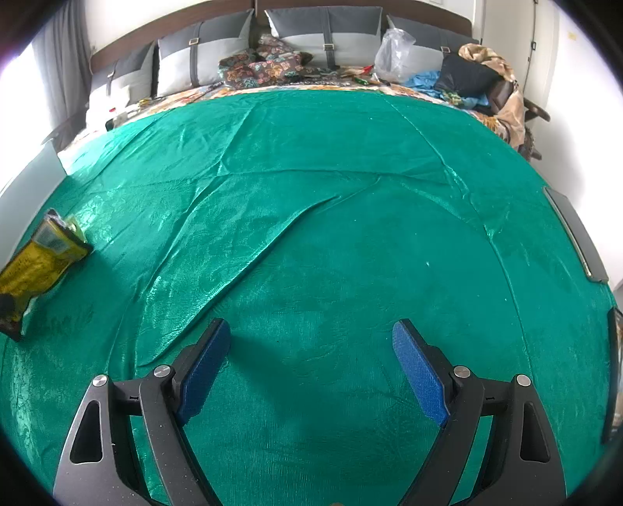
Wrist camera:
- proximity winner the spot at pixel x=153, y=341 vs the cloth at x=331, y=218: the spot at pixel x=153, y=341
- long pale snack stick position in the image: not in the image
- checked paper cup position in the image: not in frame
